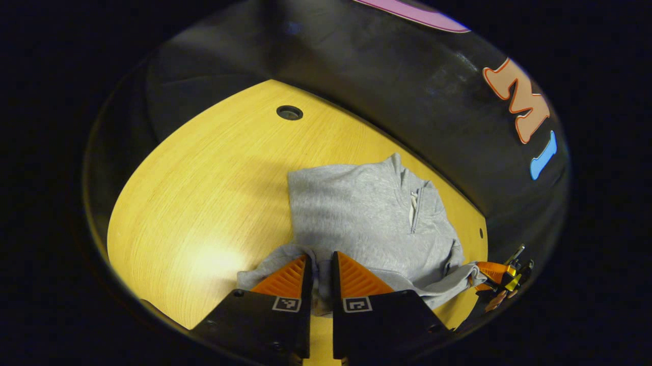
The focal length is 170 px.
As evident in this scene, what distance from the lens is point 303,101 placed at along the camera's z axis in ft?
1.067

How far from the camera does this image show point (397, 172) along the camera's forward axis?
0.919 ft

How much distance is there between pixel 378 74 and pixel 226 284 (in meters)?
0.417

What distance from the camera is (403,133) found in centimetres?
35.3

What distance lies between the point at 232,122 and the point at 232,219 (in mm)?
186

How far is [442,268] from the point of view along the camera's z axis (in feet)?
0.693

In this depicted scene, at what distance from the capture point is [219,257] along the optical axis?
0.133 metres

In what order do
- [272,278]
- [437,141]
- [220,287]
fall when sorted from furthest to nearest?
[437,141] → [220,287] → [272,278]

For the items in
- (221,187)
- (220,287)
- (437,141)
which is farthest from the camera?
(437,141)

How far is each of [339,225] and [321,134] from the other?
0.641 ft

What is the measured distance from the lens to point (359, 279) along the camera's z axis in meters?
0.088

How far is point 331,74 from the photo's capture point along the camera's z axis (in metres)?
0.259

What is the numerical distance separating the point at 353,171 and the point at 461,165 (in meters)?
0.349

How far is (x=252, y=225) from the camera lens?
16.7cm

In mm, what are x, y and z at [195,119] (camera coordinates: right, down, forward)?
(-229, -131, 196)

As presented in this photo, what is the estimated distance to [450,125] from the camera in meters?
0.251

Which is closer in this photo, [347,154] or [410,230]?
[410,230]

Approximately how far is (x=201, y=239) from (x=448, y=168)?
571mm

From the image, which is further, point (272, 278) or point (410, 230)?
point (410, 230)

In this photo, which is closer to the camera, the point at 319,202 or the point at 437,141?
the point at 319,202

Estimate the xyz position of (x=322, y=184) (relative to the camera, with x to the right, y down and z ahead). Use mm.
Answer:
(-4, -1, 210)

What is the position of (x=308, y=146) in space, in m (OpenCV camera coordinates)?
(-0.028, -0.073, 0.265)

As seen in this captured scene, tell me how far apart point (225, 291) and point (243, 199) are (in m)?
0.129
